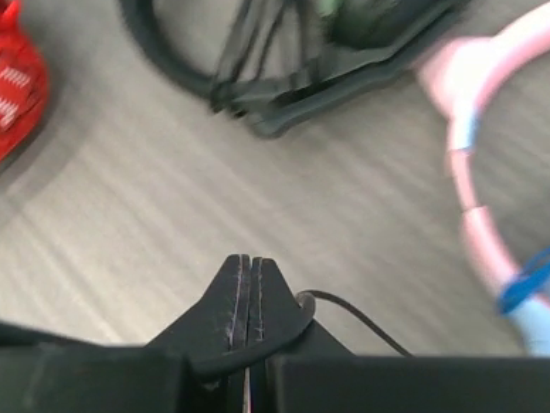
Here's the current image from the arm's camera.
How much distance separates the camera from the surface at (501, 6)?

~0.301 m.

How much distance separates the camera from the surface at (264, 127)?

~0.272 m.

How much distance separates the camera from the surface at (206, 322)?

~0.096 m.

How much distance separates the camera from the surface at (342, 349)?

~0.088 m.

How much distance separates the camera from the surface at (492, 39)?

~0.272 m.

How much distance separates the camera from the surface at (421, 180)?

~0.284 m.

